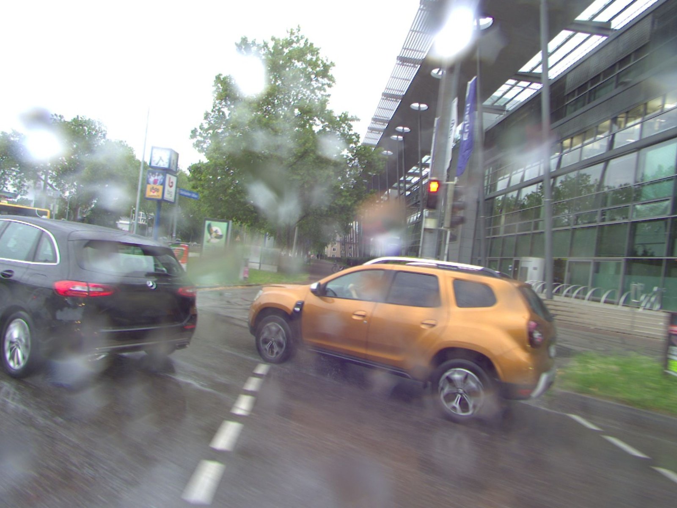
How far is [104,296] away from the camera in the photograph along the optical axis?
12.5 feet

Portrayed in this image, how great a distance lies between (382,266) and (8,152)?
176 ft

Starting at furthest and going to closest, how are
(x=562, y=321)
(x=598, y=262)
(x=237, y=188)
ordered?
(x=237, y=188) > (x=598, y=262) > (x=562, y=321)

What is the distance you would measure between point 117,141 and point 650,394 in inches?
3235

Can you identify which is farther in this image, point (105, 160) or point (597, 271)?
point (105, 160)

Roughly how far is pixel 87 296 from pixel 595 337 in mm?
13884

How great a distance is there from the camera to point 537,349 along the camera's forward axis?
13.6 feet

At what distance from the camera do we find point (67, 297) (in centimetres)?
380

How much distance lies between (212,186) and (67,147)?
49.0 meters

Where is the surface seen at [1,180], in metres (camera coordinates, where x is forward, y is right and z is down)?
(54.33, -43.37, -9.13)

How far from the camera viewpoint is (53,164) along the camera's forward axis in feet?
189

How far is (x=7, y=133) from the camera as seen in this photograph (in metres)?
54.0

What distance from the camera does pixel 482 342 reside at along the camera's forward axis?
4.39m

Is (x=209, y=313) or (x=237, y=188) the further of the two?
(x=237, y=188)

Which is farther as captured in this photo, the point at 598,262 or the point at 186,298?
the point at 598,262

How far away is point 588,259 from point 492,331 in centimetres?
2587

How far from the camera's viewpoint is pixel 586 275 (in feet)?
86.0

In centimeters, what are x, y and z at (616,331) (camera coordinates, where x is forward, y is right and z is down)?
(1500, 1008, 269)

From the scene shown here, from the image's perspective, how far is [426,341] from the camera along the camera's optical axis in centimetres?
471

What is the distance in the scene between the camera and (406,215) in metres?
51.0

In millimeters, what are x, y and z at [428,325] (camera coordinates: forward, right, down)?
(4721, 1027, 781)

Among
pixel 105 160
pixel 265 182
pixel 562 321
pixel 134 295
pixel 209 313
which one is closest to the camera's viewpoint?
pixel 134 295

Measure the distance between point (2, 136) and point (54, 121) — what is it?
11.8 metres
